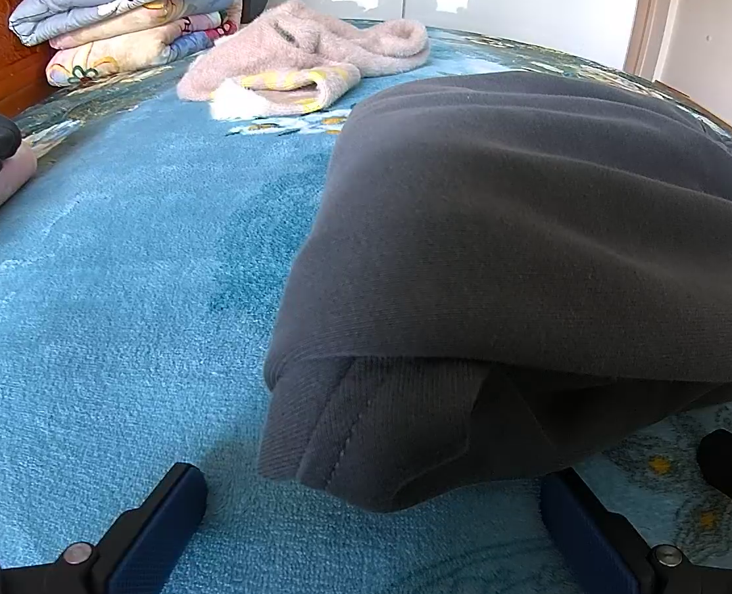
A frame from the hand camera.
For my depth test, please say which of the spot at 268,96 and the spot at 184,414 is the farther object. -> The spot at 268,96
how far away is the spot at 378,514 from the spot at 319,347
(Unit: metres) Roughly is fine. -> Around 0.05 m
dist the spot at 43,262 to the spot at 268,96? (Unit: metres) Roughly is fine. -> Around 0.27 m
